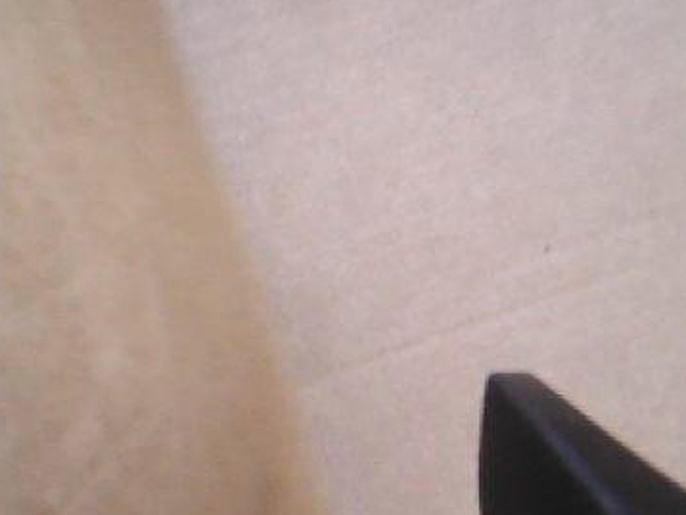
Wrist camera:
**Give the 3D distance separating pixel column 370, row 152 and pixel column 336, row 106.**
1.2cm.

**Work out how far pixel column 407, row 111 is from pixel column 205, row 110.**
4.1cm.

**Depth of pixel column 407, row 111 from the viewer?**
19.1cm.

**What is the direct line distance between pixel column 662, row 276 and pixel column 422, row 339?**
5.3cm.

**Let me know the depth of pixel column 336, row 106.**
18.8cm.

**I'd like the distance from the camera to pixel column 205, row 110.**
18.2cm.

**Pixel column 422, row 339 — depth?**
19.7cm.

